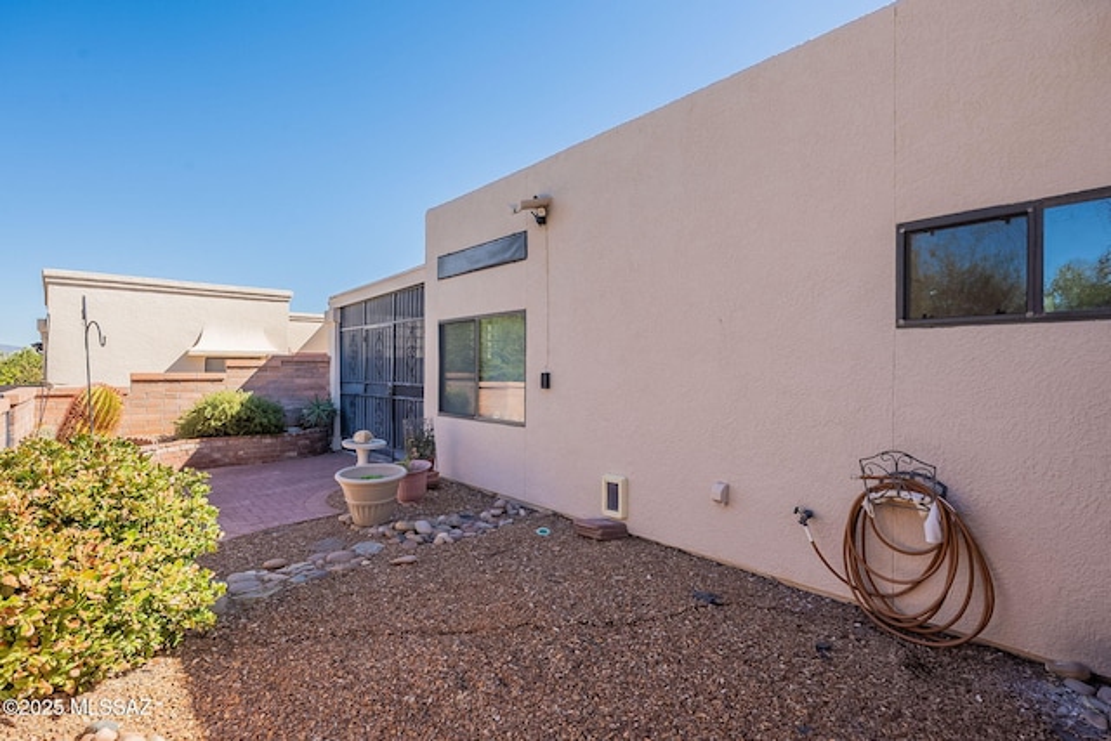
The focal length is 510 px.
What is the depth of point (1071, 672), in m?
2.564
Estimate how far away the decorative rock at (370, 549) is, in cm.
471.5
